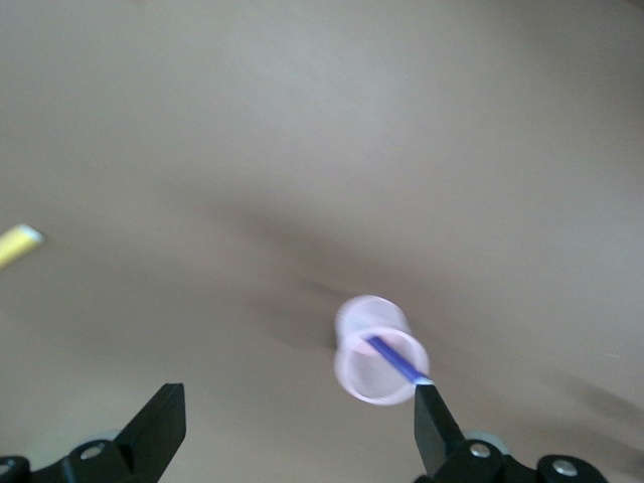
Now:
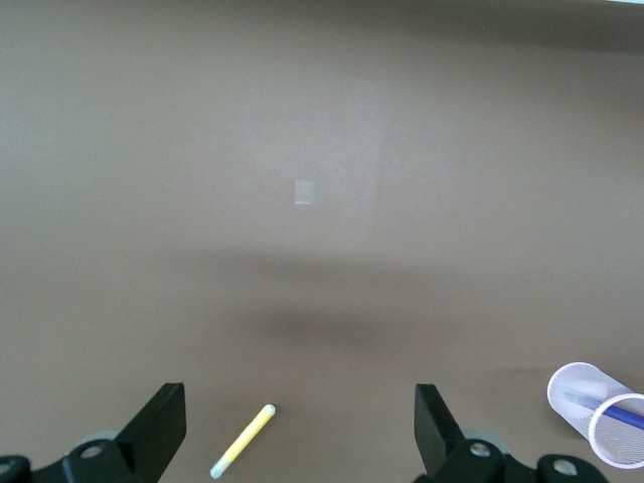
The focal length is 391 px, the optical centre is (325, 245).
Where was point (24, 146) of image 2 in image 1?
out of view
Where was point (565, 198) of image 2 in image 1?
[428, 115]
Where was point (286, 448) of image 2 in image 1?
[46, 283]
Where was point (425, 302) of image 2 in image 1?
[240, 175]
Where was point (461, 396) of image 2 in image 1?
[249, 291]
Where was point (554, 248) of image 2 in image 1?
[398, 167]
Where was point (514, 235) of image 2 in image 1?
[360, 137]
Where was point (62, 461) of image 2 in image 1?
on the gripper
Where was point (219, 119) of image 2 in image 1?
out of view
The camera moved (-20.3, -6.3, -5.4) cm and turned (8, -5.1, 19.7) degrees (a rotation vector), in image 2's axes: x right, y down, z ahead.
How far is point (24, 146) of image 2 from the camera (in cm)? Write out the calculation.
Same point in image 1: out of view, so can't triangulate
Depth ≈ 50.6 cm
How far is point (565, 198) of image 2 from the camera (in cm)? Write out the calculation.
Same point in image 1: (428, 115)
Lens distortion: small
Without the rotation = (428, 115) rotated by (-8, 5.1, -19.7) degrees = (420, 138)
Parallax in x = 420 − 565 = -145 px
Pixels from centre = 420 − 325 = 95 px
Depth = (focal length × move right − pixels from centre × move ahead) ÷ parallax = (391 × (-20.3) − 95 × (-5.4)) ÷ (-145) = (-7937.3 − (-513)) ÷ (-145) = -7424.3 ÷ (-145) = 51.2 cm
